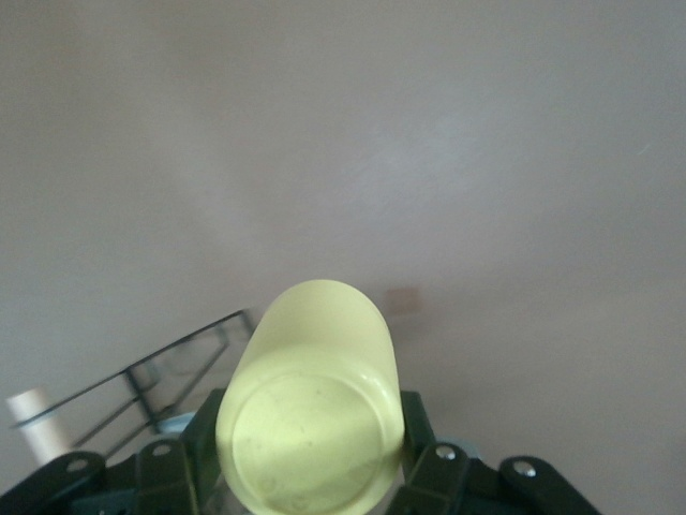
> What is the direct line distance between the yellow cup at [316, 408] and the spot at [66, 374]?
Roughly 15.5 inches.
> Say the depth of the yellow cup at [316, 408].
Roughly 4.8 inches.
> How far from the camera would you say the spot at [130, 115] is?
Roughly 15.1 inches.
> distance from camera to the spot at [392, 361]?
Roughly 6.0 inches.
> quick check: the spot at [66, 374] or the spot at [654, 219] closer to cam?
The spot at [654, 219].
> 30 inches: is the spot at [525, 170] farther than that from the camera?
Nope.
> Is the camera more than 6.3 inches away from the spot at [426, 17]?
Yep.
